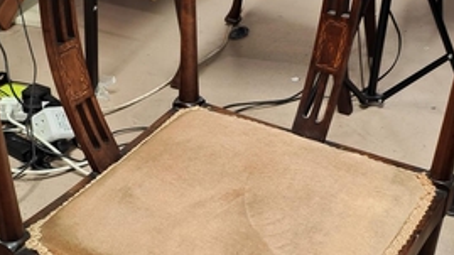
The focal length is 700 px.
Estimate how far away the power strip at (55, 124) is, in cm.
176.4
